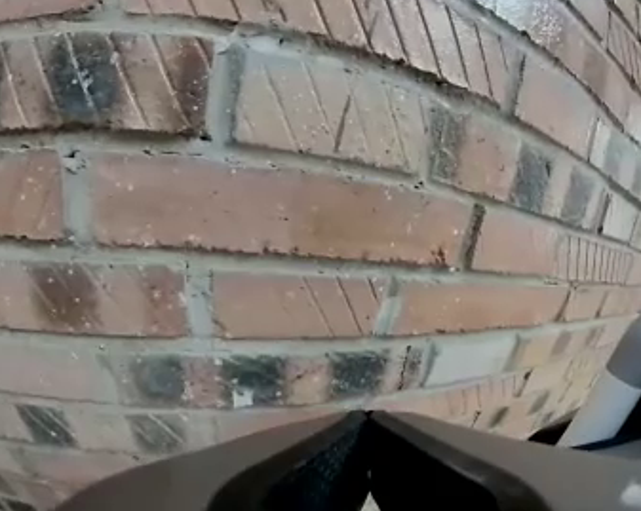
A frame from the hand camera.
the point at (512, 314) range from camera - 23.9 cm
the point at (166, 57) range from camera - 12.0 cm
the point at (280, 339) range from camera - 18.6 cm
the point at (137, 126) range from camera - 12.8 cm
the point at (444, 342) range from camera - 22.6 cm
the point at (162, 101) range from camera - 12.7 cm
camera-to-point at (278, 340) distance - 18.6 cm
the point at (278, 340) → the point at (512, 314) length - 22.2 cm
